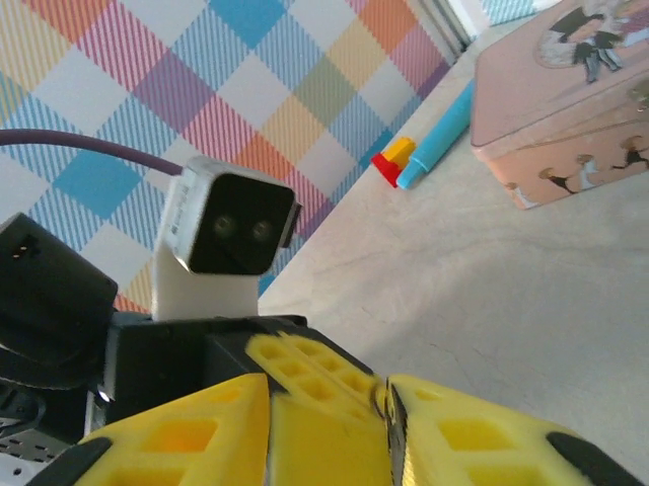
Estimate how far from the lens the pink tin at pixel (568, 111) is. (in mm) Approximately 288 millimetres.
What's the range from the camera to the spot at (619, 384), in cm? Approximately 24 centimetres.
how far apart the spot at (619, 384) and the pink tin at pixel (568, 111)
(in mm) Approximately 188 millimetres.
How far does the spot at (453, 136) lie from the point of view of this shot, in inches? Approximately 20 inches.
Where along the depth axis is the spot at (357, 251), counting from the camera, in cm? Approximately 53 centimetres.
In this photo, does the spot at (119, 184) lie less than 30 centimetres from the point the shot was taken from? No.
